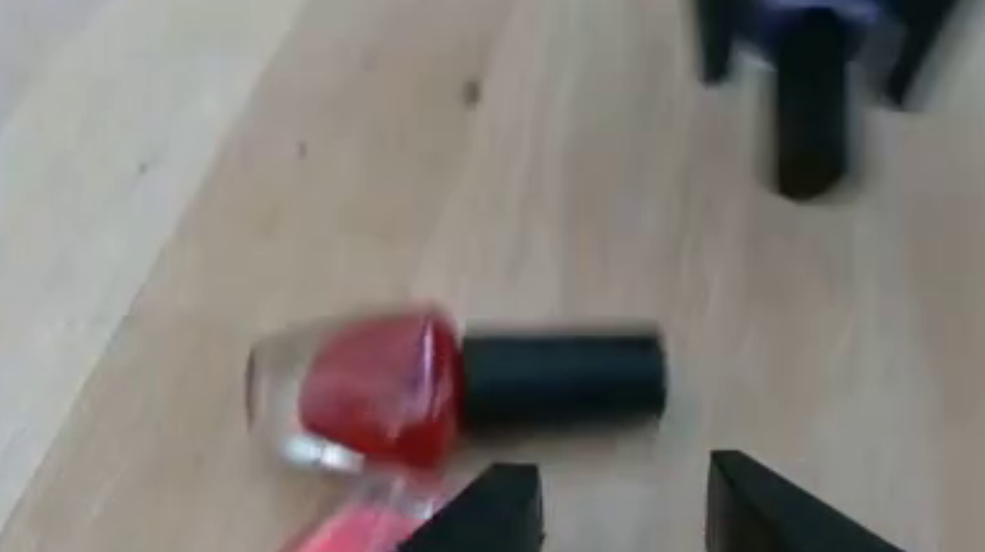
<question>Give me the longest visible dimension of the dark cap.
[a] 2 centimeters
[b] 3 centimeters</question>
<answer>b</answer>
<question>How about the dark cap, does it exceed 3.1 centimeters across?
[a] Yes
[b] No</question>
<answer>b</answer>
